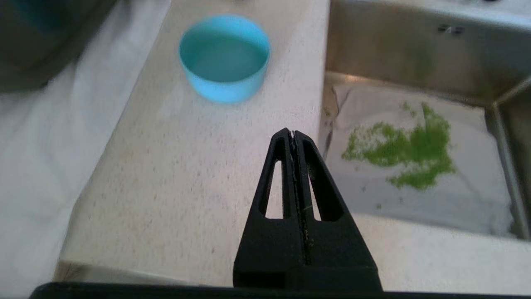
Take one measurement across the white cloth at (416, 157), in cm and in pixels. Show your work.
Actual size ≈ 43.2 cm
Opposite edges: (331, 143), (502, 171)
Apparent size = √((502 − 331)² + (171 − 143)²) = 173 px
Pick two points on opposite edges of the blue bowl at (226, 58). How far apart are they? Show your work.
Actual size ≈ 11.4 cm
Opposite edges: (179, 58), (268, 58)
Apparent size = 268 − 179 = 89 px
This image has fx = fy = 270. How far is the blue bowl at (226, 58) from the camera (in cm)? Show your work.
Depth = focal length × actual size ÷ apparent size = 270 × 11.4 ÷ 89 = 34.6 cm
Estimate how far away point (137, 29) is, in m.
0.391
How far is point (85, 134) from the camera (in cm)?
32.0
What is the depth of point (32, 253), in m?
0.278
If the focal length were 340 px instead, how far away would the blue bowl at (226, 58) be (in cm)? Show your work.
Depth = focal length × actual size ÷ apparent size = 340 × 11.4 ÷ 89 = 43.6 cm
